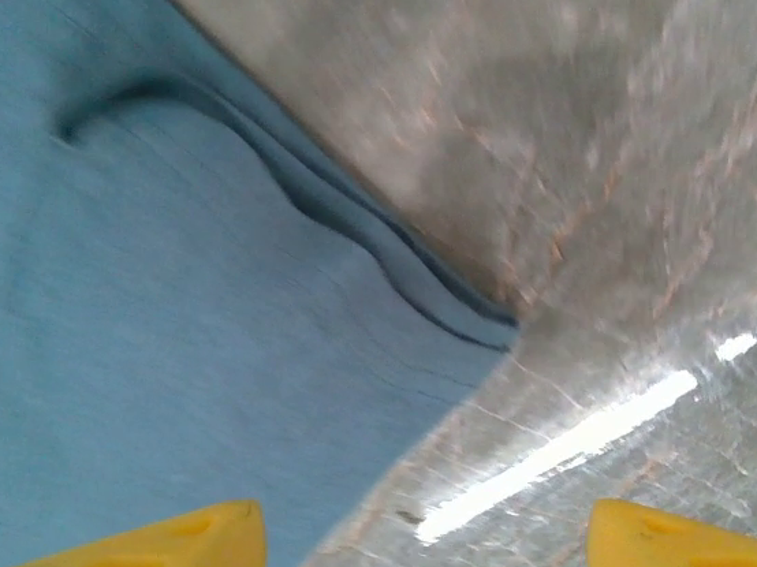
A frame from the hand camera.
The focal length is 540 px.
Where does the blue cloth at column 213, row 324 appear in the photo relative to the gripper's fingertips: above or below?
In the photo, the blue cloth at column 213, row 324 is above the gripper's fingertips.
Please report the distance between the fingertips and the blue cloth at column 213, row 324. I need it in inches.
Around 3.3 inches to the blue cloth at column 213, row 324.
